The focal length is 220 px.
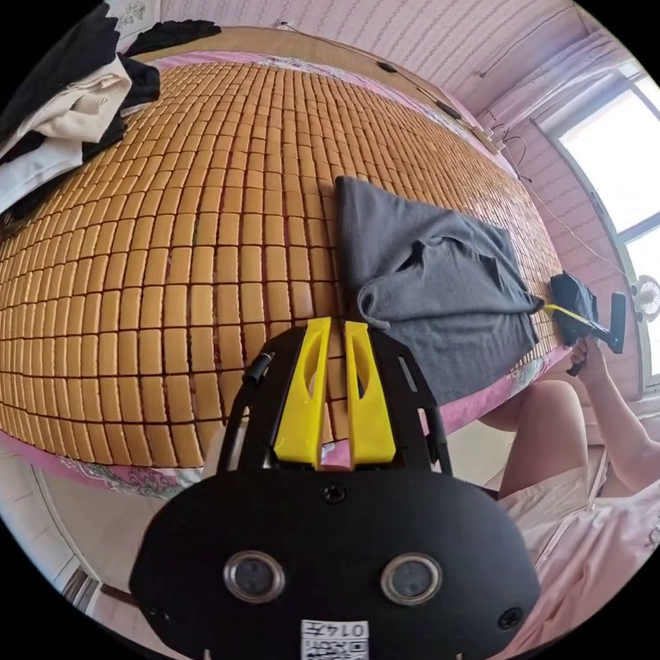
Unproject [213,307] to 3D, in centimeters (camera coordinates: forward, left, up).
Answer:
(22.7, 12.9, 2.4)

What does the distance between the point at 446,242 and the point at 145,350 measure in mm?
500

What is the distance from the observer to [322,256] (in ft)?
0.928

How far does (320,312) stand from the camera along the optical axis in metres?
0.268

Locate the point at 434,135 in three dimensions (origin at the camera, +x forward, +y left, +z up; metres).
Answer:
(0.556, -0.375, 0.711)

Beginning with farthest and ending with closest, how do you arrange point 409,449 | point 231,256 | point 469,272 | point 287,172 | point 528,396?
point 528,396, point 469,272, point 287,172, point 231,256, point 409,449

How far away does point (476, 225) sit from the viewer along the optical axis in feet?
1.408

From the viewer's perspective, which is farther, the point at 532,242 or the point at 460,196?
the point at 532,242

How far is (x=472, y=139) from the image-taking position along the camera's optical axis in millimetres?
774

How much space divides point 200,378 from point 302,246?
20.0cm

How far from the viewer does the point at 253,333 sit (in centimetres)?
23.6

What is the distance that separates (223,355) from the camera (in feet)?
0.722

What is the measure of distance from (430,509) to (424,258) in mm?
343

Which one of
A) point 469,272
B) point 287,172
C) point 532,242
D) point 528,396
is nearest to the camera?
point 287,172

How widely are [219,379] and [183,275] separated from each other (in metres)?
0.124

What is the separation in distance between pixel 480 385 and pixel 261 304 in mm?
383

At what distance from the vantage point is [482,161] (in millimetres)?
689

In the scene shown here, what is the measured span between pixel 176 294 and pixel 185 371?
0.085 m

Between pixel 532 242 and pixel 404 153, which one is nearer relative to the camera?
pixel 404 153

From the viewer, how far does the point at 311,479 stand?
5.1cm

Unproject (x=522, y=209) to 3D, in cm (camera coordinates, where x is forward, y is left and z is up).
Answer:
(73.2, -95.0, 58.6)

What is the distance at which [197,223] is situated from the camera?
0.231 meters

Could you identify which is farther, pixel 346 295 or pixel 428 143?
pixel 428 143
